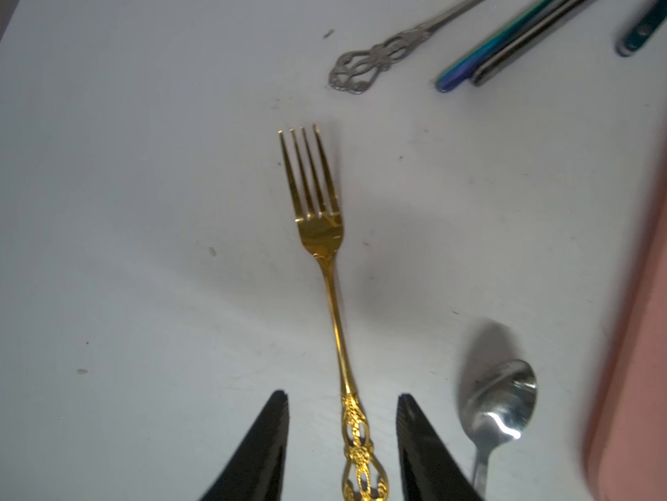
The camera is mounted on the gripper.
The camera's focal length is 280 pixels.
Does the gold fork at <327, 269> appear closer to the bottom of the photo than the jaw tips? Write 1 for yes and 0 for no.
0

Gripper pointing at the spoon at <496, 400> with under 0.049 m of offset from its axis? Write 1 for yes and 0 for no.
0

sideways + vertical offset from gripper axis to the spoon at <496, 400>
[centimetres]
right: 8.0; down: 4.6

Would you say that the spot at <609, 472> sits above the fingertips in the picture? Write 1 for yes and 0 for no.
0

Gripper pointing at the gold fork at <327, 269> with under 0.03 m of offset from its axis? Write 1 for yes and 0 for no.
1

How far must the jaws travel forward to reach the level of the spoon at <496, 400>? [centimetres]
3.4

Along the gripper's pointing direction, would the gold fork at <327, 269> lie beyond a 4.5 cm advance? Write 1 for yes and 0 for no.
1

